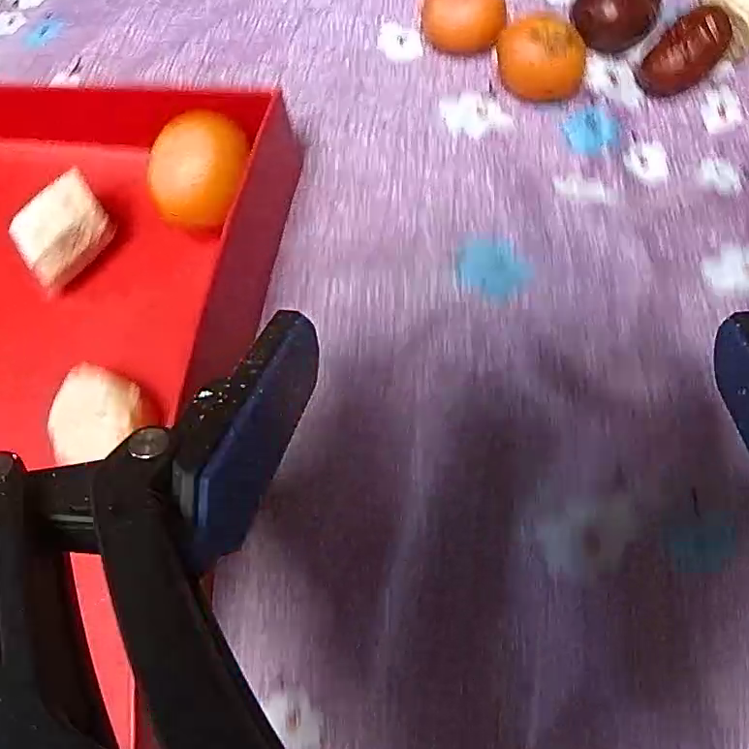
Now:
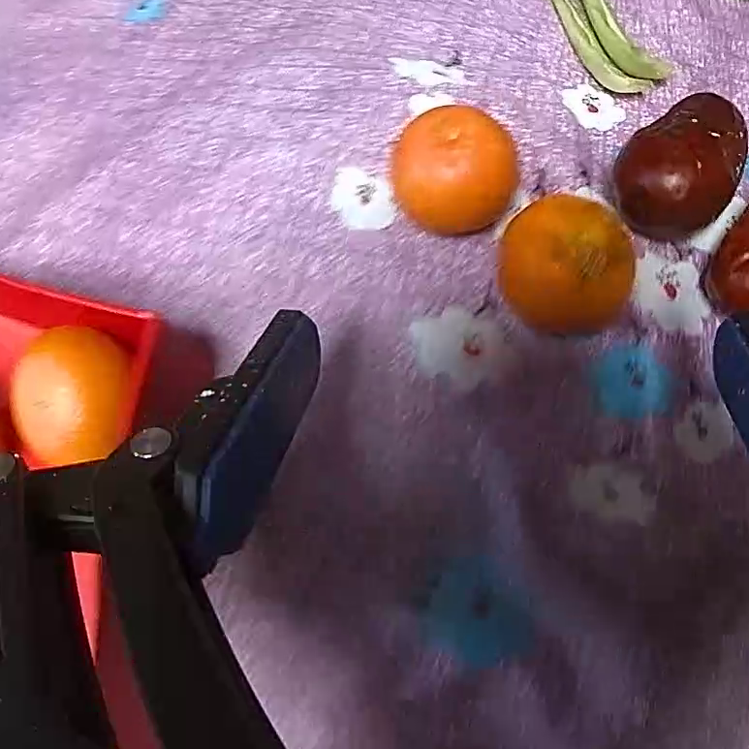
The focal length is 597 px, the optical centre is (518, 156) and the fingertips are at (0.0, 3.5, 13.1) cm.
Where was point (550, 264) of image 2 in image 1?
[529, 45]
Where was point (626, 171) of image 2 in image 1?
[577, 8]
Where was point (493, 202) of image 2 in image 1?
[491, 29]
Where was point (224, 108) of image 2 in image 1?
out of view
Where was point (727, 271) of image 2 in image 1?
[650, 64]
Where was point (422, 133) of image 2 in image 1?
out of view
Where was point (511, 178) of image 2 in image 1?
[502, 17]
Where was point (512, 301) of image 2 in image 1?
[506, 86]
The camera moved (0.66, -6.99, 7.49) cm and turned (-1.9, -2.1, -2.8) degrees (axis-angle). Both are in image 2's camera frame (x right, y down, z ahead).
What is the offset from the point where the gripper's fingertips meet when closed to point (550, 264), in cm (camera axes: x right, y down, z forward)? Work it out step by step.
In image 1: (529, 45)
Lens distortion: small
With the camera's turn undone = (529, 45) rotated by (1.9, 2.1, 2.8) degrees = (557, 25)
Shift in y = 25 - 264 = -239 px
Pixels from centre = 25 - 156 = -131 px
Depth = (focal length × move down - pixels from centre × move ahead) / shift = (597 × (-6.99) - (-131) × 7.49) / (-239) = (-4173.03 - (-981.19)) / (-239) = -3191.84 / (-239) = 13.4 cm
Right of the camera = (x - centre x) × depth / focal length = (550 - 518) × 13.4 / 597 = 0.7 cm
Down from the camera = (y - centre y) × depth / focal length = (264 - 156) × 13.4 / 597 = 2.4 cm
Offset = (right, down, depth) - fingertips = (0.7, 2.4, 13.4) - (0.0, 3.5, 13.1) = (0.7, -1.1, 0.3) cm
Would the fingertips close on that exact spot? maybe
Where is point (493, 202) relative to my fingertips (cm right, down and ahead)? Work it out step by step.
In image 1: (491, 29)
Lens distortion: small
With the camera's turn undone = (491, 29) rotated by (1.9, 2.1, 2.8) degrees = (520, 8)
Shift in y = 8 - 202 = -194 px
Pixels from centre = 8 - 156 = -148 px
Depth = (focal length × move down - pixels from centre × move ahead) / shift = (597 × (-6.99) - (-148) × 7.49) / (-194) = (-4173.03 - (-1108.52)) / (-194) = -3064.51 / (-194) = 15.8 cm
Right of the camera = (x - centre x) × depth / focal length = (493 - 518) × 15.8 / 597 = -0.7 cm
Down from the camera = (y - centre y) × depth / focal length = (202 - 156) × 15.8 / 597 = 1.2 cm
Offset = (right, down, depth) - fingertips = (-0.7, 1.2, 15.8) - (0.0, 3.5, 13.1) = (-0.7, -2.3, 2.7) cm
Would the fingertips close on that exact spot? no
